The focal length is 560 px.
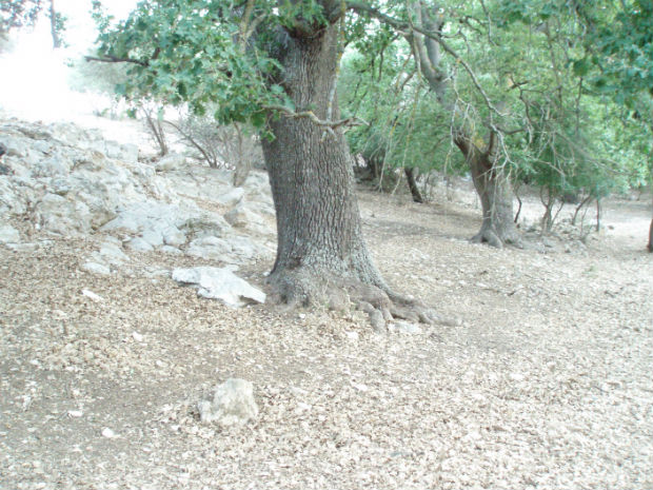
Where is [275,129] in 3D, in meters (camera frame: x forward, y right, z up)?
(5.05, -0.46, 1.04)

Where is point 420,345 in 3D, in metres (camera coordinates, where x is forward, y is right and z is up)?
(4.73, 0.80, -0.85)

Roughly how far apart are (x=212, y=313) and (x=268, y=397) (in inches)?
53.1

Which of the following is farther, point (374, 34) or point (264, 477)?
point (374, 34)

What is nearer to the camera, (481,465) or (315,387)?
(481,465)

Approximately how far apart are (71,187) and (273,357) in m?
4.21

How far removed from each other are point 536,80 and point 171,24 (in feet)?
22.2

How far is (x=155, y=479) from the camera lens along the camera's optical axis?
2662 millimetres

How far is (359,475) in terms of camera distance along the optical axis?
280 cm

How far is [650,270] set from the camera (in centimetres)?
950

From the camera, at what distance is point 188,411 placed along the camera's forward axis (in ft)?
10.7

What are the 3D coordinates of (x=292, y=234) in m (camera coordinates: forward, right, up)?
(5.27, -0.32, 0.10)

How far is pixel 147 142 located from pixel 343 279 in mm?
13785

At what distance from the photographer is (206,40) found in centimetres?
332

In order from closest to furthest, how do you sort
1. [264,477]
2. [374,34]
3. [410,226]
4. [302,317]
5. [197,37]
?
[264,477]
[197,37]
[302,317]
[374,34]
[410,226]

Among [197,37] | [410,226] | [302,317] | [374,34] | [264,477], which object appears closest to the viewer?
[264,477]

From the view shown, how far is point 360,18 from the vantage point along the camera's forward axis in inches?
236

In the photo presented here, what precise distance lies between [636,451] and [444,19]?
5.76 meters

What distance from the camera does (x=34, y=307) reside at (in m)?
4.12

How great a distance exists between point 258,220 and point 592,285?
5020mm

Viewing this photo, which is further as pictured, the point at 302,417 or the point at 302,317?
the point at 302,317

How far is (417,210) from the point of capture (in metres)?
15.4

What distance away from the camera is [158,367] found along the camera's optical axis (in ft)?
12.2
